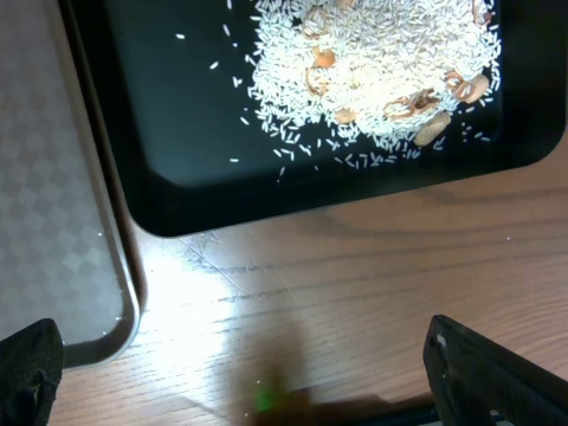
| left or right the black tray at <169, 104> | left |
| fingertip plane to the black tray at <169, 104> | 0.189m |
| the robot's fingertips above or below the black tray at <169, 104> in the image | below |
